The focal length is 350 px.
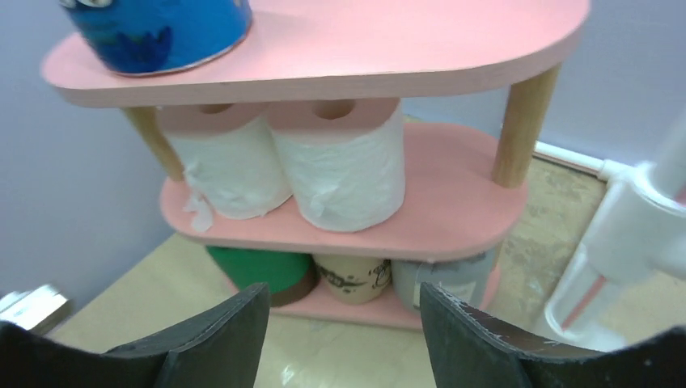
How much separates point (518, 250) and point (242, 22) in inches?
17.94

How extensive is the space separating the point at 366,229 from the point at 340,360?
8.33 inches

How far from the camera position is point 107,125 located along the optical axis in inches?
19.42

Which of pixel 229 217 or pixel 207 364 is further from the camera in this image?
pixel 229 217

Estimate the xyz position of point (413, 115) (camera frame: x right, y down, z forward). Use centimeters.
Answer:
(13.9, -17.8, 75.5)

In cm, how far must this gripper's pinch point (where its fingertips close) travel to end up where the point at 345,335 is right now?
34.2

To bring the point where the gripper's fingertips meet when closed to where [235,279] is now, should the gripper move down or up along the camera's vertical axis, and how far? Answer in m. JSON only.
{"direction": "down", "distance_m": 0.061}

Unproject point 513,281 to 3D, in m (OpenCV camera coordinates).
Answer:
(0.222, 0.112, 0.472)

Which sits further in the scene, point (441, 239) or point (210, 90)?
point (441, 239)

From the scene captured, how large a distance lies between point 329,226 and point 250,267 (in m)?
0.13

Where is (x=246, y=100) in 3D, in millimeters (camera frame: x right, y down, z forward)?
(-62, -59, 212)

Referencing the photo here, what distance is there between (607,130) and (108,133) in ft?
2.44

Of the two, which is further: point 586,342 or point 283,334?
point 283,334

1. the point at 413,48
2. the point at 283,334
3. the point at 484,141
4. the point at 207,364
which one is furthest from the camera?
the point at 283,334

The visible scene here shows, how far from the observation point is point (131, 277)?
1.871ft

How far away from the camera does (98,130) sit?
0.49m

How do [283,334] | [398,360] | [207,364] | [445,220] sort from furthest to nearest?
[283,334]
[398,360]
[445,220]
[207,364]

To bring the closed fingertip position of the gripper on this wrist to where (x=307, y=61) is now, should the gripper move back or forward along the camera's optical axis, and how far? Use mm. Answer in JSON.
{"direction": "forward", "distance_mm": 56}

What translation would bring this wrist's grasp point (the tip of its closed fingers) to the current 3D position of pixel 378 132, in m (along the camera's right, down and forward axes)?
(0.023, -0.082, 0.102)

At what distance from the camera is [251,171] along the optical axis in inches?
11.97

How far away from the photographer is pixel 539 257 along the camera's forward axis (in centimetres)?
48.9

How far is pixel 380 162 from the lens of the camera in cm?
26.3

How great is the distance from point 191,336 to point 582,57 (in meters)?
0.59

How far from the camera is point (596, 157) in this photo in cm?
56.6

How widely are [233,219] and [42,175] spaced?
31.6 centimetres

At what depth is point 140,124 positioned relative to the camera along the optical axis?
0.35m

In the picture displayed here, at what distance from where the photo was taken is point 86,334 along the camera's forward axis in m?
0.51
